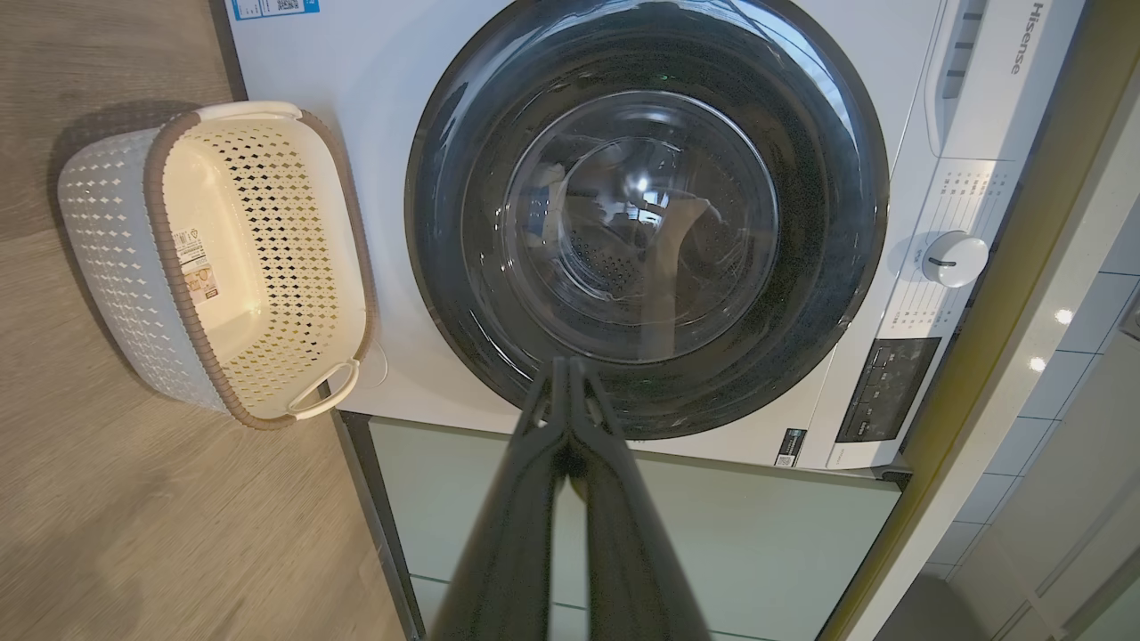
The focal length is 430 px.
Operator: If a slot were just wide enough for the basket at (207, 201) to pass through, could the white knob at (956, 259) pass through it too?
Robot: yes
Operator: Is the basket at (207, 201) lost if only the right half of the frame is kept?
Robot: yes
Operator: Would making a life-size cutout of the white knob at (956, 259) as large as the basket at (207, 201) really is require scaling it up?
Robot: yes
